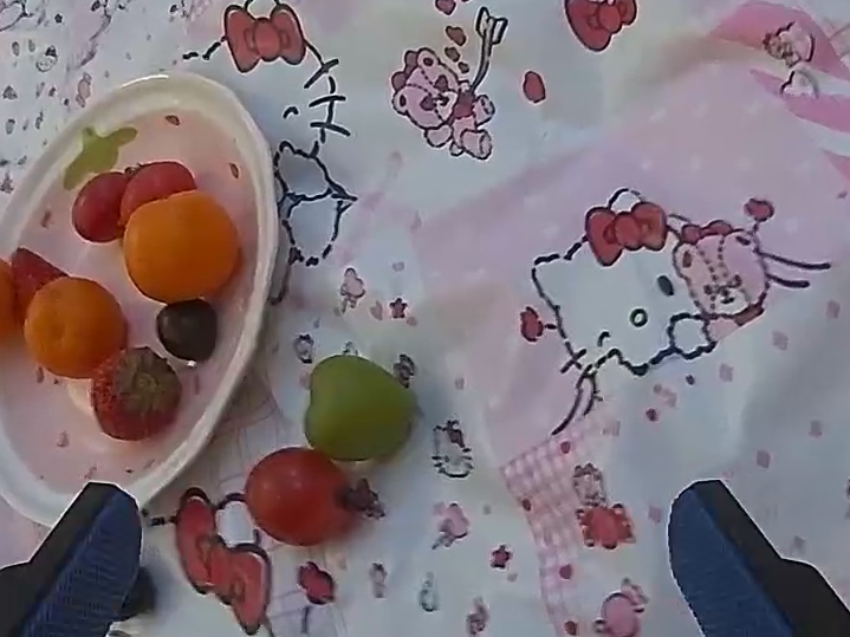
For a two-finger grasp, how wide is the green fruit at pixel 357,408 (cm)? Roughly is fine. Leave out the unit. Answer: 3
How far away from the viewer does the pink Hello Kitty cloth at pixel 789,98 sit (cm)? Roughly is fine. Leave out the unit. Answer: 17
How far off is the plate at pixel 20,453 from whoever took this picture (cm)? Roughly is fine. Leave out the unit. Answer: 29
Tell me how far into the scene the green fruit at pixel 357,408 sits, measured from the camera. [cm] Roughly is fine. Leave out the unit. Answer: 21
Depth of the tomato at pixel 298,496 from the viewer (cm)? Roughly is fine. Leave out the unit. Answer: 20
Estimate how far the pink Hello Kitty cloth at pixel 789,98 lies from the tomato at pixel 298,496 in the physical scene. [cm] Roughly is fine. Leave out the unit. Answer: 18
